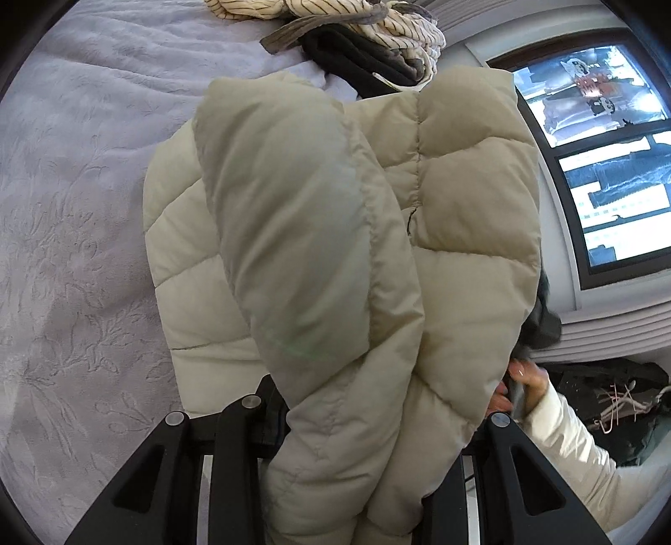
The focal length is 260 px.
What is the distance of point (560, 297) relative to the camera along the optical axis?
34.82 inches

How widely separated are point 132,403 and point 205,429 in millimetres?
138

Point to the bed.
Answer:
[84,209]

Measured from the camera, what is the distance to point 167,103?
0.181 meters

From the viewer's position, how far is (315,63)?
13.24 inches

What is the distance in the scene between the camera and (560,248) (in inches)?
32.99

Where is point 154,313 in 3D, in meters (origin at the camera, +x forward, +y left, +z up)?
(0.167, 0.146, -0.023)

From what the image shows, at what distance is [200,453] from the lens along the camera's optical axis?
0.204 ft

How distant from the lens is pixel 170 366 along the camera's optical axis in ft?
0.541

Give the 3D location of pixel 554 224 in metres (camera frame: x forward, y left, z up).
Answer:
(0.832, -0.955, 0.269)

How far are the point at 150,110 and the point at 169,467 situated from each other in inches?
12.00

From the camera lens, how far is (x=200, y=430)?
0.215ft

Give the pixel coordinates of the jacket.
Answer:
(335, 251)

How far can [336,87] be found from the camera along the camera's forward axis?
37.8 cm

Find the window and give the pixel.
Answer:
[607,146]

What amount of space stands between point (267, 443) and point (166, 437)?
1.29 inches
